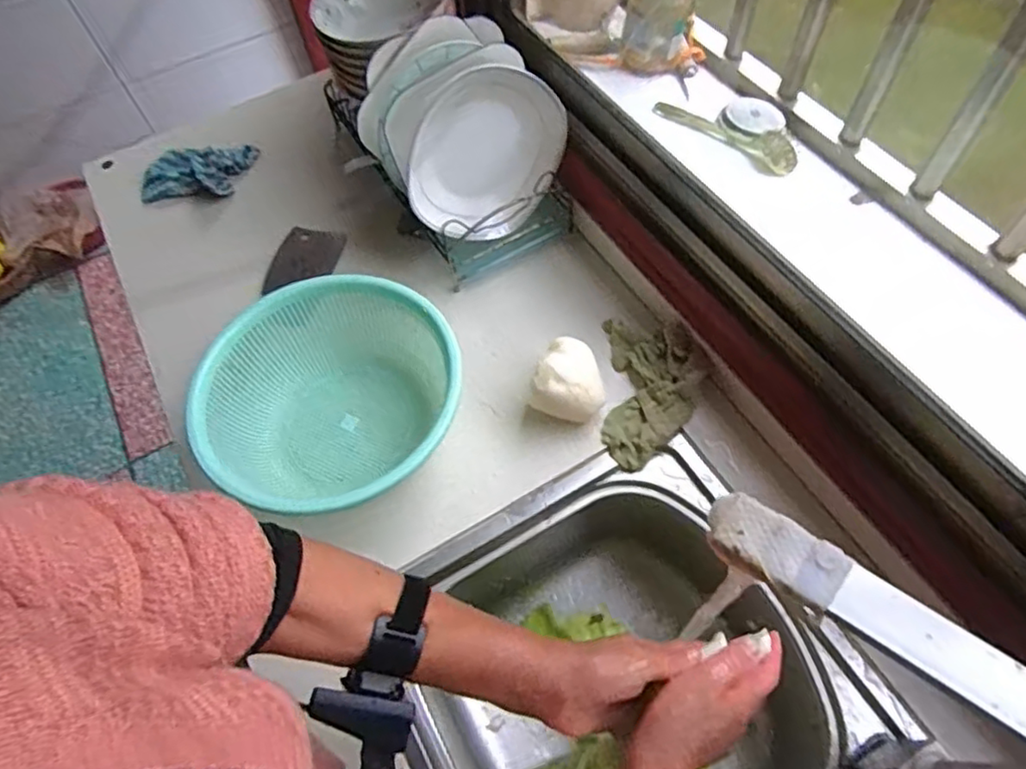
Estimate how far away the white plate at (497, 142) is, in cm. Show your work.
Opposite edges: (490, 63), (490, 241)
Physical size ≈ 21.2 cm
Size in pixels = 241 - 63 = 178 px
Focal length ≈ 640 px
Distance = focal length · physical size / size in pixels = 640 · 21.2 / 178 = 76.2 cm
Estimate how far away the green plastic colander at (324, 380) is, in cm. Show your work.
Opposite edges: (187, 394), (460, 394)
Physical size ≈ 30.3 cm
Size in pixels = 460 - 187 = 273 px
Distance = focal length · physical size / size in pixels = 640 · 30.3 / 273 = 71.0 cm
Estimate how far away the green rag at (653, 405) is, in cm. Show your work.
Opposite edges: (628, 325), (628, 472)
Physical size ≈ 17.2 cm
Size in pixels = 472 - 325 = 147 px
Distance = focal length · physical size / size in pixels = 640 · 17.2 / 147 = 74.9 cm
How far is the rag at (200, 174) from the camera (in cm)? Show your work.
Opposite edges: (142, 177), (251, 168)
Physical size ≈ 16.5 cm
Size in pixels = √((251 - 142)² + (177 - 168)²) = 109 px
Distance = focal length · physical size / size in pixels = 640 · 16.5 / 109 = 96.9 cm
